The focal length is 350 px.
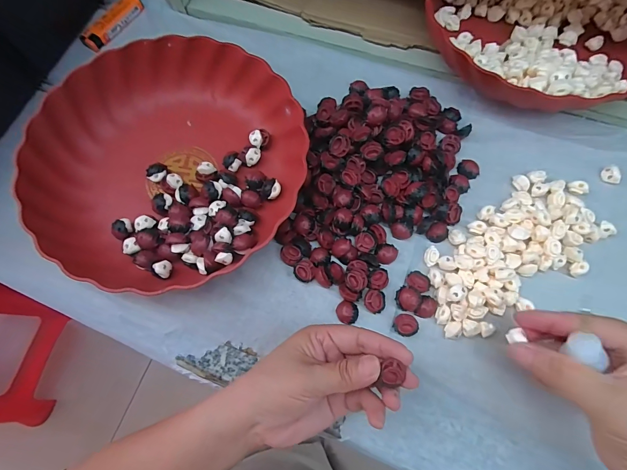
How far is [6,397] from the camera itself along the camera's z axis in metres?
0.867

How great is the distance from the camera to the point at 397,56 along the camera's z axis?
1.259 ft

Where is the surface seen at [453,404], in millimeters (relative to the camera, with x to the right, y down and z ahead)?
(112, 138, 279)

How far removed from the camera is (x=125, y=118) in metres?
0.351

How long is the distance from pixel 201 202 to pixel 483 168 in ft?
0.896

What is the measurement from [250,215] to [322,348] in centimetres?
13.3

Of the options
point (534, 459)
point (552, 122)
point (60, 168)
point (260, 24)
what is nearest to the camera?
point (534, 459)

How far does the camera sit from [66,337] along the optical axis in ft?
3.064

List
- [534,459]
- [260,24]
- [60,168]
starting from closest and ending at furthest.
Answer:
[534,459], [60,168], [260,24]

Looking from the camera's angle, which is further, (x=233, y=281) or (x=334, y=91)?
(x=334, y=91)

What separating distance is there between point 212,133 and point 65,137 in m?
0.137

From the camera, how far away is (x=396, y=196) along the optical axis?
317 millimetres

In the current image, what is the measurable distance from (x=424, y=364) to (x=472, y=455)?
7.4 cm

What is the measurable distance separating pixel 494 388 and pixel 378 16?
395mm

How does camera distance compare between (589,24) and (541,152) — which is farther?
(589,24)

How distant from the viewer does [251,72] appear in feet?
1.097

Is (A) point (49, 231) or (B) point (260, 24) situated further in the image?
(B) point (260, 24)

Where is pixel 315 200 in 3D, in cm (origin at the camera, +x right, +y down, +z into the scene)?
(0.1, -3.0, 31.5)

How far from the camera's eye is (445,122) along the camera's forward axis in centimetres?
35.6

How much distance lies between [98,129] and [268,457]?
383 millimetres

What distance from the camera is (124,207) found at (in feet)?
1.126

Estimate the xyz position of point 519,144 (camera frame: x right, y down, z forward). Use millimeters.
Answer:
(201, -87, 352)

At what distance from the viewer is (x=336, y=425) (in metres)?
0.270
